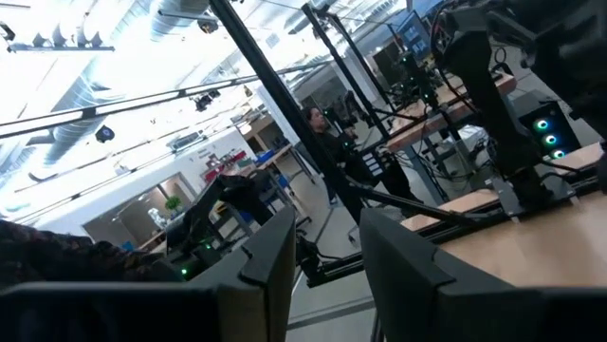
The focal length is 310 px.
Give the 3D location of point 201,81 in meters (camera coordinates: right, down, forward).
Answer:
(-1.493, -1.302, 4.541)

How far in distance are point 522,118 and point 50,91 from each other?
149.76 inches

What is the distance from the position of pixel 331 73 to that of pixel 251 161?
2.115m

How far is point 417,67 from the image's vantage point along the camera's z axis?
206.4 centimetres

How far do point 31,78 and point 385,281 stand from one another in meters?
3.350

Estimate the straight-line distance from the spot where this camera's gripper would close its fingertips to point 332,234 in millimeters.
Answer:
3484

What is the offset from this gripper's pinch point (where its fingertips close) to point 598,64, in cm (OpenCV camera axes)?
(25.7, -11.3, 16.6)

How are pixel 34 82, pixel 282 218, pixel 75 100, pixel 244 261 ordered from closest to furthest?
pixel 244 261
pixel 282 218
pixel 34 82
pixel 75 100

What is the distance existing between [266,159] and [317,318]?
3.699 metres

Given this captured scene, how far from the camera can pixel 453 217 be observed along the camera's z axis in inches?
28.63

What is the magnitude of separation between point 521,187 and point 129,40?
326.1 centimetres

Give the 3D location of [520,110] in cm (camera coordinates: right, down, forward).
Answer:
(149.4, -40.0, 208.6)

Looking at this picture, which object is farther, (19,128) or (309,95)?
(309,95)

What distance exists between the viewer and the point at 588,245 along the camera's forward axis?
0.504 metres

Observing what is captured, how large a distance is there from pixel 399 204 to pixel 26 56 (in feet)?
9.487

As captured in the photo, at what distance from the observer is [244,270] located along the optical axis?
62mm

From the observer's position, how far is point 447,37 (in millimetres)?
526

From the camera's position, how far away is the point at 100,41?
103.13 inches

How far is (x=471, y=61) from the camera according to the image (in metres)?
0.532

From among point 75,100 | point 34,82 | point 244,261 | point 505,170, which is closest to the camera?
point 244,261

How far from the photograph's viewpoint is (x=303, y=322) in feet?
7.781

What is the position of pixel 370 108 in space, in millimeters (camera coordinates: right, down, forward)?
(482, -427, 2173)

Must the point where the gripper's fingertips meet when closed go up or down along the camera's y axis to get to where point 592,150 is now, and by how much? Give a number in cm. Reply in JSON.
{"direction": "up", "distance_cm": 6.1}

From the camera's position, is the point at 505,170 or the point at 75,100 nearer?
the point at 505,170

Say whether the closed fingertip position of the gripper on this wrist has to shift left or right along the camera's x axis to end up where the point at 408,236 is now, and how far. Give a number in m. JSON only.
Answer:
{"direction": "right", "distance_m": 0.017}

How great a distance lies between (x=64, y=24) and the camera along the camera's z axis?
225.7cm

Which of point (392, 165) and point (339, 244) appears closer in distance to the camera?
point (392, 165)
